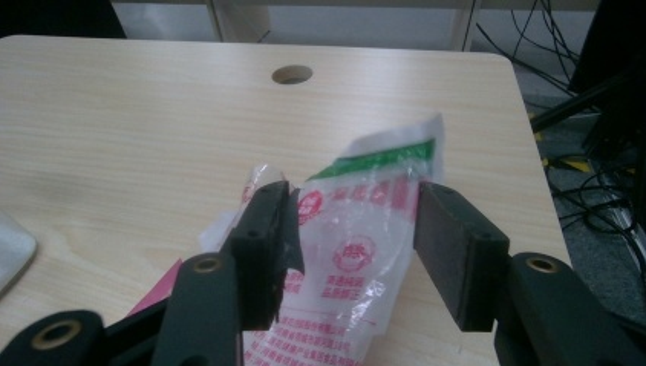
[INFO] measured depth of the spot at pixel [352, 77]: 38.7 cm
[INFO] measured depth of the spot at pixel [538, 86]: 166.5 cm
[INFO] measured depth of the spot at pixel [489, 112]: 31.9 cm
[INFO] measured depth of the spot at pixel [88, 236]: 24.2 cm
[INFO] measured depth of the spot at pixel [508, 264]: 6.7 cm
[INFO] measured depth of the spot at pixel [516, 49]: 172.5 cm
